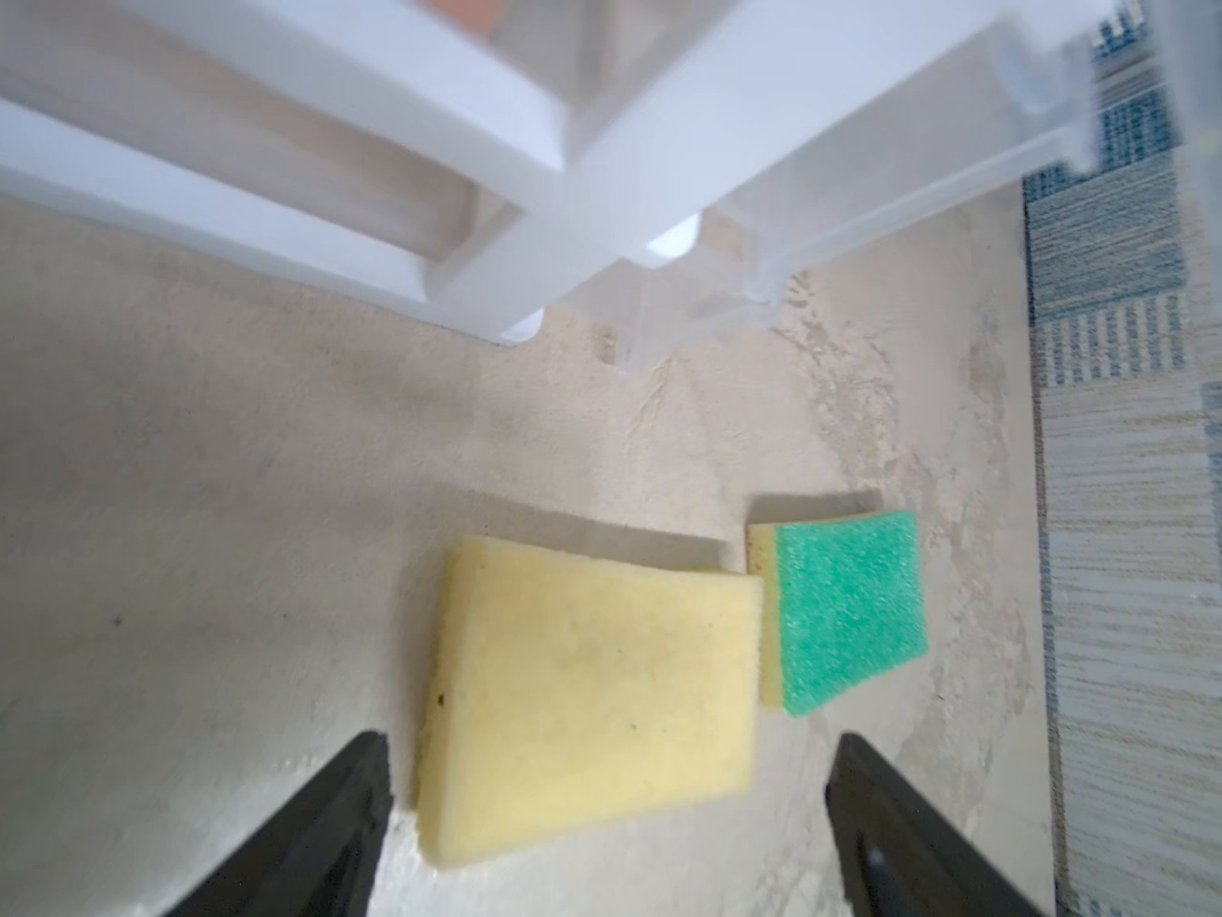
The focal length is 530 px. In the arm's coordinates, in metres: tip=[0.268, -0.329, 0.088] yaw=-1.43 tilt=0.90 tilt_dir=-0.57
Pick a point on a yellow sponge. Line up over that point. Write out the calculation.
Yellow sponge: pixel (588, 706)
Where the gripper would land: (492, 704)
Error right in the picture ≈ 0.029 m
Error up in the picture ≈ -0.006 m
Picture right, in the arm's axes = (cos(yaw), sin(yaw)) = (cos(-1.43), sin(-1.43)) = (0.140, -0.990)
Picture up, in the arm's axes = (-sin(yaw), cos(yaw)) = (0.990, 0.140)
Move = error right × picture right + error up × picture up = 0.029 × (0.140, -0.990) + (-0.006) × (0.990, 0.140) = (-0.002, -0.030) m
New position = tip + move = (0.268, -0.329) + (-0.002, -0.030) = (0.266, -0.359) m
Length of the move = √((-0.002)² + (-0.030)²) = 0.030 m
Already lined up (within 0.02 m)? 0.030 ≥ 0.02, so no
